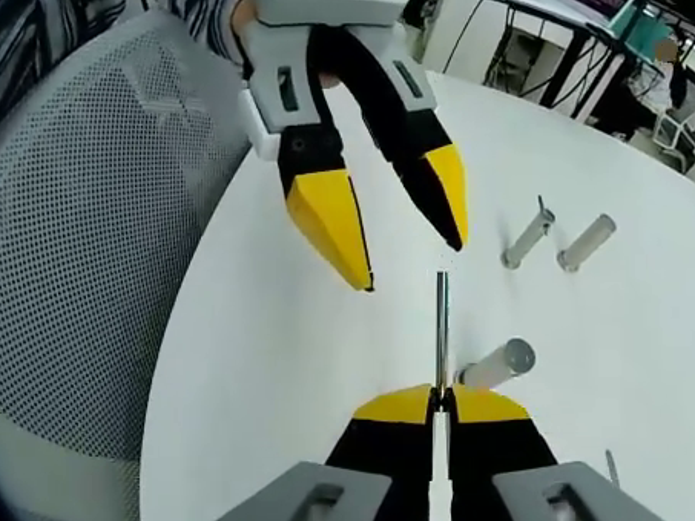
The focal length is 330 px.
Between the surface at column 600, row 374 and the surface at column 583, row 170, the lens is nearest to the surface at column 600, row 374.
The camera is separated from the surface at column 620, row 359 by 19.8 centimeters.
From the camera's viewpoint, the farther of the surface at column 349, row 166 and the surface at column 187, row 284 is the surface at column 349, row 166.
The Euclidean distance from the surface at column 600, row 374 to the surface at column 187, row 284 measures 32.6 centimeters.
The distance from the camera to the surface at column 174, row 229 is 24.1 centimeters.
